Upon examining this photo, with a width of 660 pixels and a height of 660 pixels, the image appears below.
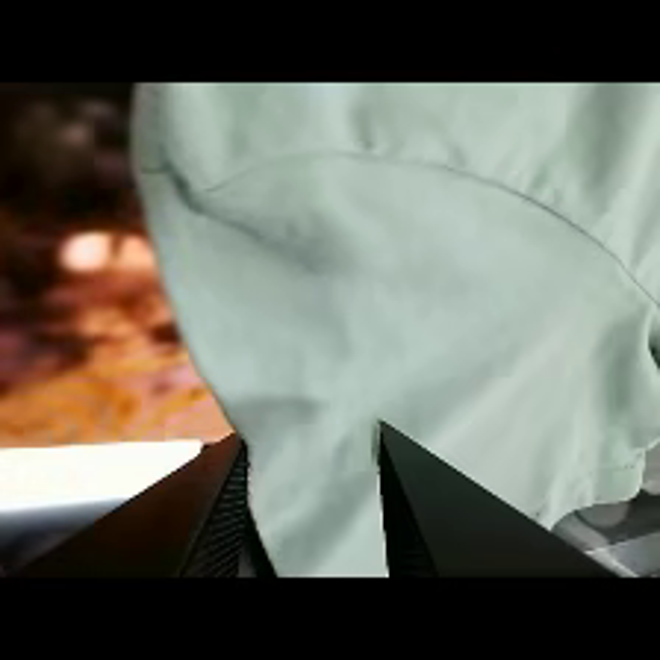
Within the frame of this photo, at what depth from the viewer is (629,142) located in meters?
0.188

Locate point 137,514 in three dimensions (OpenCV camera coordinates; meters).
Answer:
(-0.021, 0.021, 0.086)

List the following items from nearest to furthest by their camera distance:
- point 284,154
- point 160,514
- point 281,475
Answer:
1. point 160,514
2. point 284,154
3. point 281,475

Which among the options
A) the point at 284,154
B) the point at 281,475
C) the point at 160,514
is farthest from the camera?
the point at 281,475

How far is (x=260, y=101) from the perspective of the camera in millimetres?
125

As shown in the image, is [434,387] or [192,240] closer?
[192,240]

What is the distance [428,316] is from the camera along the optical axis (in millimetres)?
185

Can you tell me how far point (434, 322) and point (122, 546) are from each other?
125mm

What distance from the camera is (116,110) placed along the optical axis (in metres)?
0.116

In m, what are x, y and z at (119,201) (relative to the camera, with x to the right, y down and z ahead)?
(-0.033, -0.025, 0.125)

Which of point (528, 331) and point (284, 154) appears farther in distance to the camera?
point (528, 331)

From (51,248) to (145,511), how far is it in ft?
0.189

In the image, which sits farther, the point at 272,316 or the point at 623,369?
the point at 623,369

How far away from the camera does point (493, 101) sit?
0.156 metres

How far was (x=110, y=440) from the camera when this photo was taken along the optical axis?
154mm

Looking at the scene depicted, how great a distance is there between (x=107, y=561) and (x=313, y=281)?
0.304 feet

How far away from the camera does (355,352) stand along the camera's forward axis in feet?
0.581

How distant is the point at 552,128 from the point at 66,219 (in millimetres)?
116

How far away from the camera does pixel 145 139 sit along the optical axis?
0.120 m

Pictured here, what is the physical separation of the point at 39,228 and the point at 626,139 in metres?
0.149

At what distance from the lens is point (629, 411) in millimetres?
273

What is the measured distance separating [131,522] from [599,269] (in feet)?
0.574

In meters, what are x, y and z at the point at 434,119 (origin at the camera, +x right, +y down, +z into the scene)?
(0.027, -0.047, 0.150)
